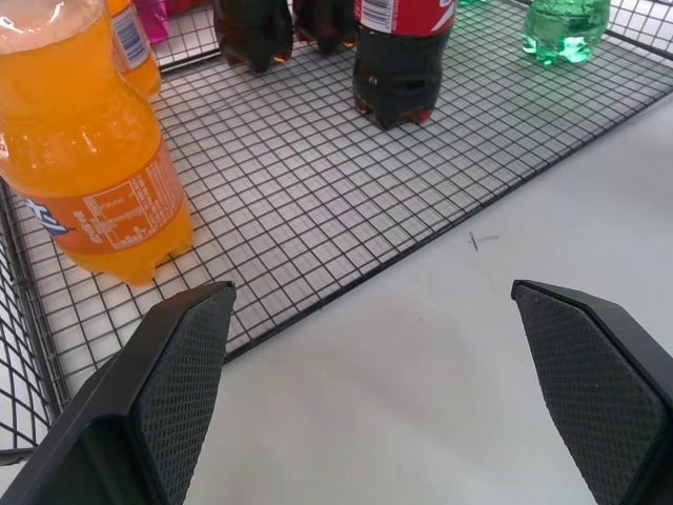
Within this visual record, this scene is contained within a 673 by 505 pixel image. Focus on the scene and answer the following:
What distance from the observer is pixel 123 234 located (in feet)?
0.59

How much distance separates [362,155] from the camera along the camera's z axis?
0.27 meters

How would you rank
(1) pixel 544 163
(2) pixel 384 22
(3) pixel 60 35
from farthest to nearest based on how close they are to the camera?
(1) pixel 544 163
(2) pixel 384 22
(3) pixel 60 35

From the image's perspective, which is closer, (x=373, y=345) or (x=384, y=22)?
(x=373, y=345)

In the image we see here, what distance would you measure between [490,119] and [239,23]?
0.19 metres

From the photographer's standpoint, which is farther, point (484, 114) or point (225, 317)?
point (484, 114)

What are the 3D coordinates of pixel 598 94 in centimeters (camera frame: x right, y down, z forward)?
(20.0, -12.2, 31.1)

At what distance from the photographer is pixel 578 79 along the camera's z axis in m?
0.33

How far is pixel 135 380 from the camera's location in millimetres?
62

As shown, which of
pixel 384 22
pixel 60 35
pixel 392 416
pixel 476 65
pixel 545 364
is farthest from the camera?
pixel 476 65

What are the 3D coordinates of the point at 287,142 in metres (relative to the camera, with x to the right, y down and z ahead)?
(-0.032, -0.076, 0.281)

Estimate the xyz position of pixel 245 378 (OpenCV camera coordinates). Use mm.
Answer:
(-39, 54, 179)

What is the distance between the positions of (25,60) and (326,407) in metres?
0.16

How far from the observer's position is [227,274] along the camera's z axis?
21.5cm

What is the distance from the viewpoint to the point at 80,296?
208 millimetres

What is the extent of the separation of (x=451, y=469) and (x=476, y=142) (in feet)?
0.67

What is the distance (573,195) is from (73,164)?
10.09 inches

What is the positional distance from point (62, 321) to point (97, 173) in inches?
3.46

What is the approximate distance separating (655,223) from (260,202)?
8.92 inches

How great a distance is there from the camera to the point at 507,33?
37.8 cm

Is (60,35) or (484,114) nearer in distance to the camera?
(60,35)

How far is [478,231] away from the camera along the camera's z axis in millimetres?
229

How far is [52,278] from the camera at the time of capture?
0.21 m
